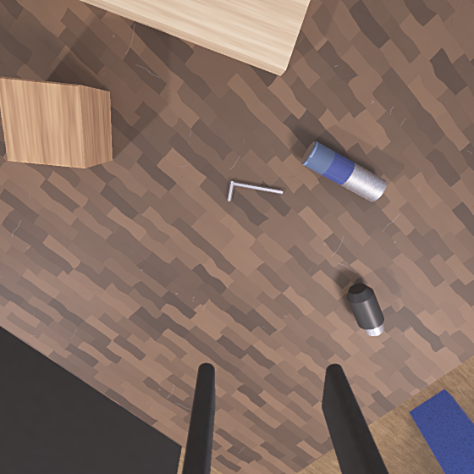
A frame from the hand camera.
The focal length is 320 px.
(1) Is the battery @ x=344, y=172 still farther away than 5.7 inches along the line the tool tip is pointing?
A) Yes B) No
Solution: A
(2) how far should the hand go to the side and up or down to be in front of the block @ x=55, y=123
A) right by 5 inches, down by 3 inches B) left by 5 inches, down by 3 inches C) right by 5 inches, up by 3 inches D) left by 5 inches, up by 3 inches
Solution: D
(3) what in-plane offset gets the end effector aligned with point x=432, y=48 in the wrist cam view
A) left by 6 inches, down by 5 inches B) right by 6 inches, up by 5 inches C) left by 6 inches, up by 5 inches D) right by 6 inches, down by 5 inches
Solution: B
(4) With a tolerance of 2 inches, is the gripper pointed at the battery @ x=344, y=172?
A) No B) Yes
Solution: A
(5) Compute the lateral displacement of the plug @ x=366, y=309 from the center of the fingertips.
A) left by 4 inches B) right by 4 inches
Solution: B
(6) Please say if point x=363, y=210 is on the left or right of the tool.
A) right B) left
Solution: A
